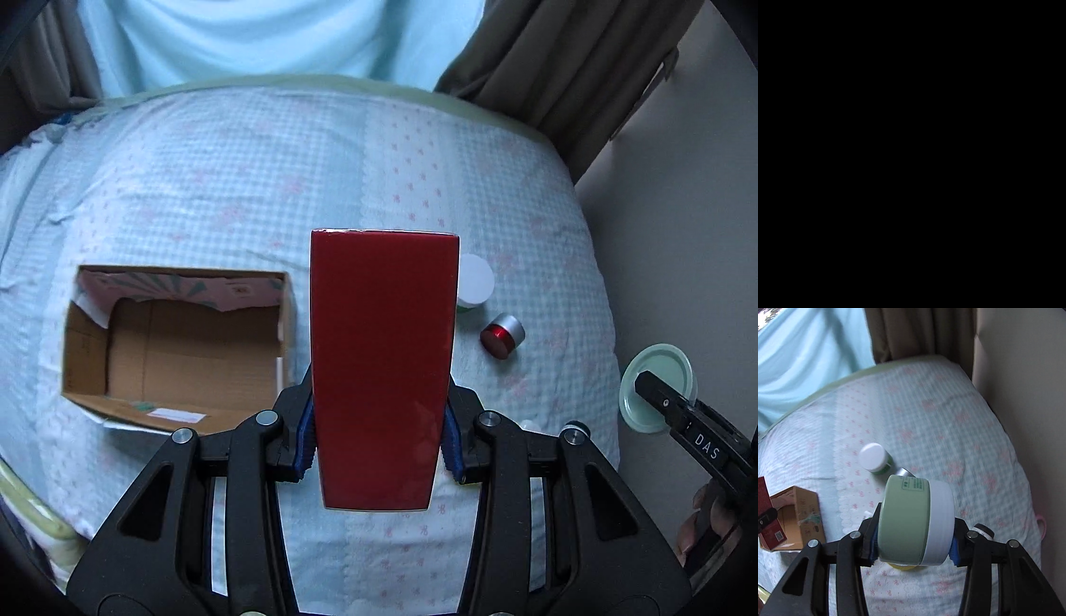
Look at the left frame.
<question>Estimate how far from the lens the open brown cardboard box seen at (178, 345) is. Answer in centimetres. Just the number.</question>
<answer>33.9</answer>
<question>Camera-to-spot at pixel (295, 215) range? Answer in centimetres. Just the number.</question>
<answer>45.2</answer>
<question>Who's closer to the camera, the tall glossy red rectangular box seen at (384, 365) or the small red-and-silver jar seen at (502, 334)?</question>
<answer>tall glossy red rectangular box</answer>
<question>If I'm looking through this camera, how far away is the spot at pixel (512, 224)? Answer in centimetres. Just the number.</question>
<answer>53.3</answer>
<question>What's the 3D distance the small red-and-silver jar seen at (502, 334) to the open brown cardboard box seen at (178, 345)? Answer in centimetres. Just the number.</question>
<answer>46.8</answer>
